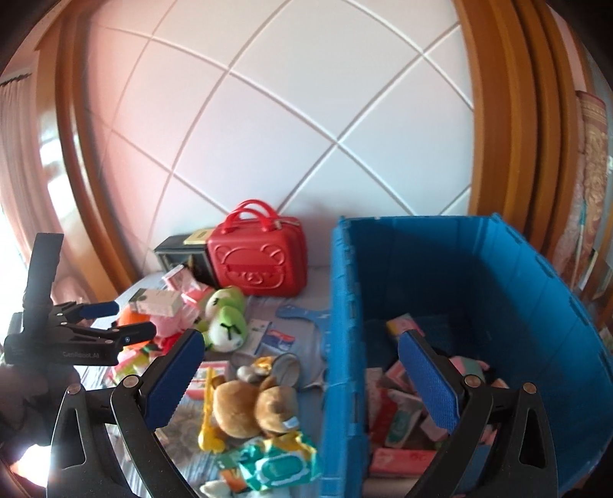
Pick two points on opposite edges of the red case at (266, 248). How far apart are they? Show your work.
Physical size ≈ 30.6 cm
Endpoints: (207, 248), (306, 248)
Size in the image = 306 - 207 = 99 px
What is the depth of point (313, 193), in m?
0.743
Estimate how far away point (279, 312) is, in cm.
69.8
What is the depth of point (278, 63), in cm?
51.6
